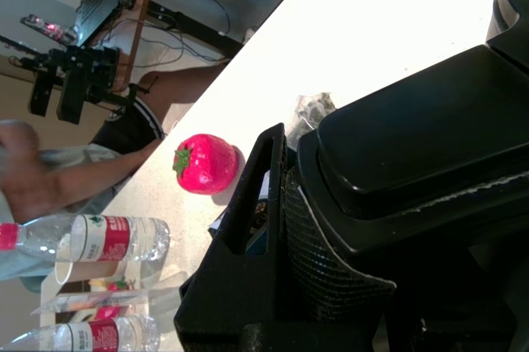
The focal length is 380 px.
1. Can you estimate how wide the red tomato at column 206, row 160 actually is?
About 3.1 in
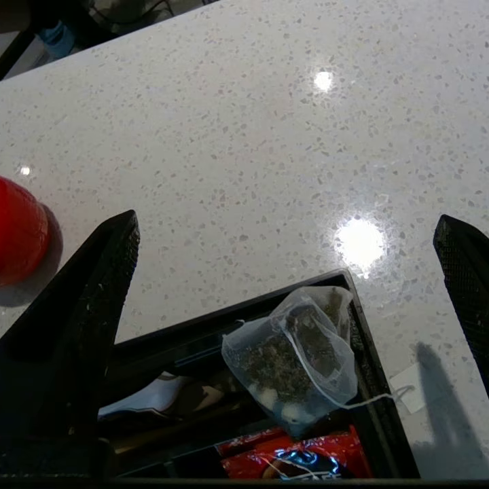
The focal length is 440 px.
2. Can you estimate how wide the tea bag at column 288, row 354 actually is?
About 1.6 in
